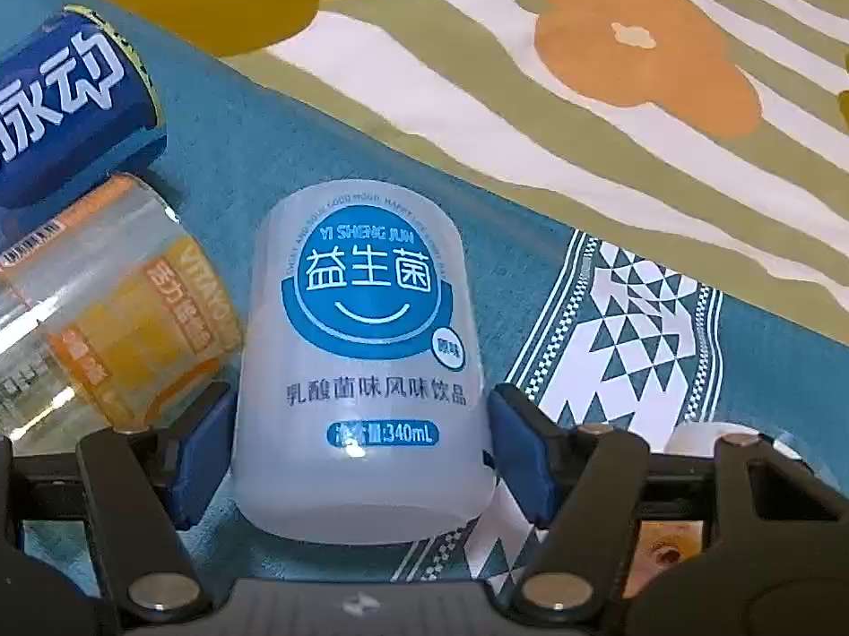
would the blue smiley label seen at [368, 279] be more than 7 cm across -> No.
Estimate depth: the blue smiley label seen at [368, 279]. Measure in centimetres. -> Around 14.4 cm.
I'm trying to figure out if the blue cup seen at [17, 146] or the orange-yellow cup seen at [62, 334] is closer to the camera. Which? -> The orange-yellow cup.
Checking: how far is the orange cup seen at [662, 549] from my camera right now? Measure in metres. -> Around 0.121 m.
